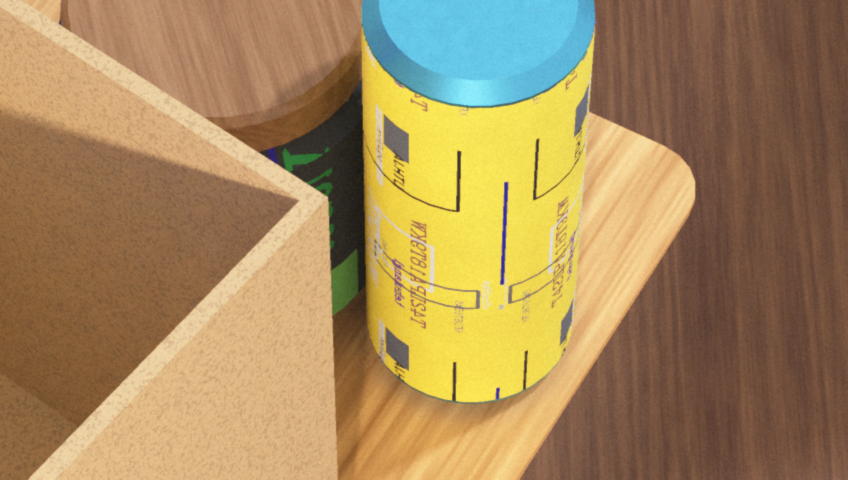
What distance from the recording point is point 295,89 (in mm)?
793

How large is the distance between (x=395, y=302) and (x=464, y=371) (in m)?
0.027

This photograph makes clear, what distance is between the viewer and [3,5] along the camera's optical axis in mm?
715

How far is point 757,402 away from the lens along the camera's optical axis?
5.697 ft

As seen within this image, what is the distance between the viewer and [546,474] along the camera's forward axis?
5.616ft

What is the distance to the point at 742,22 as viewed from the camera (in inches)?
73.88

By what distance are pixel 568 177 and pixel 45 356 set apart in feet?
0.461

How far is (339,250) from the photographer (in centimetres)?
84.5

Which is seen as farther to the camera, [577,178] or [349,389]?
[349,389]

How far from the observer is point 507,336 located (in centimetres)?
83.1

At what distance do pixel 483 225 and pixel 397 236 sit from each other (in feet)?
0.086

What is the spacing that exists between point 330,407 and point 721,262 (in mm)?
1049

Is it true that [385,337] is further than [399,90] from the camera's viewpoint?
Yes

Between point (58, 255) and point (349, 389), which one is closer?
point (58, 255)

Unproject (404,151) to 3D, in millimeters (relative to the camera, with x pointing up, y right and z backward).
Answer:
(20, -4, -774)

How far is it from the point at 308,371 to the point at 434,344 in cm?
10.9

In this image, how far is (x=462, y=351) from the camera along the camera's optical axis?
2.735 feet

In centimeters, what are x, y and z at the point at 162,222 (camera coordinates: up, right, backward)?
(0.4, -5.7, -73.6)

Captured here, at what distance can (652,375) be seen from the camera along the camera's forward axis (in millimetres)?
1745

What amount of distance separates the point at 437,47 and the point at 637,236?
150 millimetres

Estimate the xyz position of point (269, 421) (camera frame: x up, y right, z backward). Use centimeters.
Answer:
(-3.9, -3.3, -72.6)
